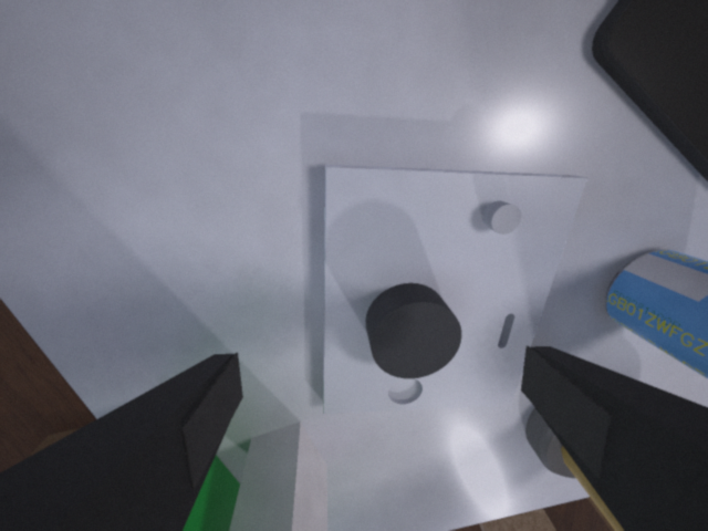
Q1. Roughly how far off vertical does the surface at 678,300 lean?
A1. ~0 degrees

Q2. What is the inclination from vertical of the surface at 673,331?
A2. ~0 degrees

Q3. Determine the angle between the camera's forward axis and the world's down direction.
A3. ~23 degrees

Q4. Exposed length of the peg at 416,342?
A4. ~2 cm

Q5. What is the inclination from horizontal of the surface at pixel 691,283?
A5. ~90 degrees

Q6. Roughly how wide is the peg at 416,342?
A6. ~5 cm

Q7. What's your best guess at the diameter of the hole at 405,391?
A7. ~2 cm

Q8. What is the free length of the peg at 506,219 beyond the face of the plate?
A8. ~1 cm

